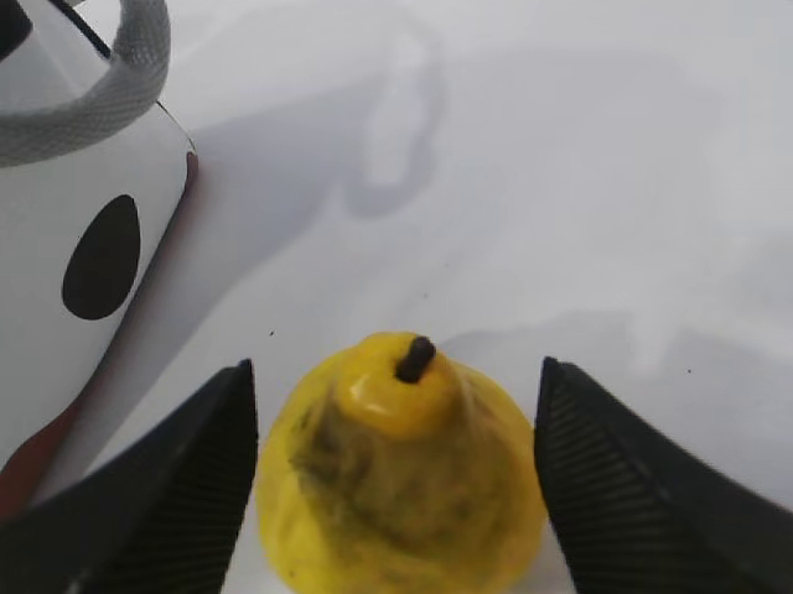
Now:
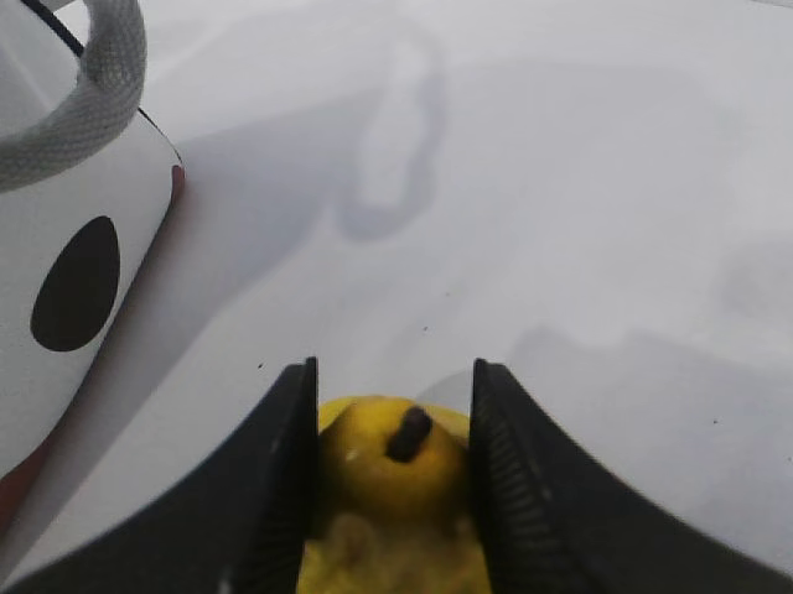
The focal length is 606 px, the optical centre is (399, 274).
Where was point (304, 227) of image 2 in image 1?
[311, 207]
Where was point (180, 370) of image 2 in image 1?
[198, 339]
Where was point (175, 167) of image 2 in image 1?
[189, 154]
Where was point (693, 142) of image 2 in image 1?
[677, 122]
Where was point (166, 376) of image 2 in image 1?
[185, 345]
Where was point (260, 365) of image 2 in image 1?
[272, 333]
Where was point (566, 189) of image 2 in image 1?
[558, 168]
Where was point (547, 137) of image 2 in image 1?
[540, 121]
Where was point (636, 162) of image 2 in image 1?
[623, 142]
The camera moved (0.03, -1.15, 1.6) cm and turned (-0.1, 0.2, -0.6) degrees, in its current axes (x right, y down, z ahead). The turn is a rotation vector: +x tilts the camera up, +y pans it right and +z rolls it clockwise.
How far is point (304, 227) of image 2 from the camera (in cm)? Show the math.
Same point in image 1: (311, 207)
Lens distortion: small
With the camera's turn undone = (311, 207) rotated by (0.1, -0.2, 0.6) degrees = (310, 205)
Parallax in y = 205 - 227 = -22 px
Pixels from centre = 205 - 274 = -69 px
Depth = (focal length * move down - pixels from centre * move ahead) / parallax = (606 * (-1.15) - (-69) * 1.6) / (-22) = (-696.9 - (-110.4)) / (-22) = -586.5 / (-22) = 26.7 cm
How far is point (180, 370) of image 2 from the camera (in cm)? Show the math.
Same point in image 1: (198, 339)
Lens distortion: small
With the camera's turn undone = (198, 339) rotated by (0.1, -0.2, 0.6) degrees = (195, 336)
Parallax in y = 336 - 370 = -34 px
Pixels from centre = 336 - 274 = 62 px
Depth = (focal length * move down - pixels from centre * move ahead) / parallax = (606 * (-1.15) - 62 * 1.6) / (-34) = (-696.9 - 99.2) / (-34) = -796.1 / (-34) = 23.4 cm
